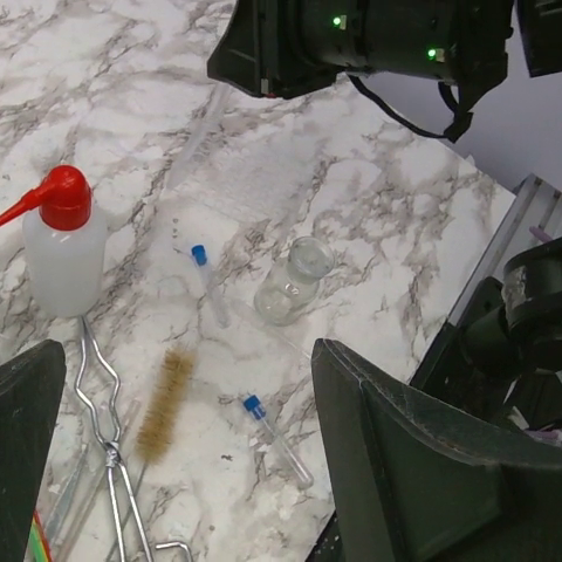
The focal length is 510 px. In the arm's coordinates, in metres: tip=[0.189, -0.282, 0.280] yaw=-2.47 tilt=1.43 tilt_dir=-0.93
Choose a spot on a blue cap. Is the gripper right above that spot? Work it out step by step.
Blue cap: at (198, 252)
Spot straight below the gripper: (120, 500)
Offset right in the picture ≈ 0.054 m
Offset up in the picture ≈ 0.222 m
Picture right, in the arm's axes = (cos(yaw), sin(yaw)) = (cos(-2.47), sin(-2.47)) = (-0.783, -0.622)
Picture up, in the arm's axes = (-sin(yaw), cos(yaw)) = (0.622, -0.783)
Move = offset right × picture right + offset up × picture up = 0.054 × (-0.783, -0.622) + 0.222 × (0.622, -0.783) = (0.096, -0.207) m
Goal = tip + move = (0.189, -0.282) + (0.096, -0.207) = (0.285, -0.489) m
Distance to move = √(0.096² + (-0.207)²) = 0.228 m
Lined up (within 0.02 m)? 0.228 ≥ 0.02, so no
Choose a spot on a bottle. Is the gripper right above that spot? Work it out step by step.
Bottle: at (288, 289)
Spot straight below the gripper: (120, 500)
Offset right in the picture ≈ 0.121 m
Offset up in the picture ≈ 0.160 m
Picture right, in the arm's axes = (cos(yaw), sin(yaw)) = (cos(-2.47), sin(-2.47)) = (-0.783, -0.622)
Picture up, in the arm's axes = (-sin(yaw), cos(yaw)) = (0.622, -0.783)
Move = offset right × picture right + offset up × picture up = 0.121 × (-0.783, -0.622) + 0.160 × (0.622, -0.783) = (0.005, -0.201) m
Goal = tip + move = (0.189, -0.282) + (0.005, -0.201) = (0.194, -0.483) m
Distance to move = √(0.005² + (-0.201)²) = 0.201 m
Lined up (within 0.02 m)? 0.201 ≥ 0.02, so no
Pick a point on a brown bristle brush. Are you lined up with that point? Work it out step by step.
Brown bristle brush: at (178, 362)
Spot straight below the gripper: (120, 500)
Offset right in the picture ≈ 0.038 m
Offset up in the picture ≈ 0.107 m
Picture right, in the arm's axes = (cos(yaw), sin(yaw)) = (cos(-2.47), sin(-2.47)) = (-0.783, -0.622)
Picture up, in the arm's axes = (-sin(yaw), cos(yaw)) = (0.622, -0.783)
Move = offset right × picture right + offset up × picture up = 0.038 × (-0.783, -0.622) + 0.107 × (0.622, -0.783) = (0.037, -0.107) m
Goal = tip + move = (0.189, -0.282) + (0.037, -0.107) = (0.226, -0.389) m
Distance to move = √(0.037² + (-0.107)²) = 0.113 m
Lined up (within 0.02 m)? 0.113 ≥ 0.02, so no
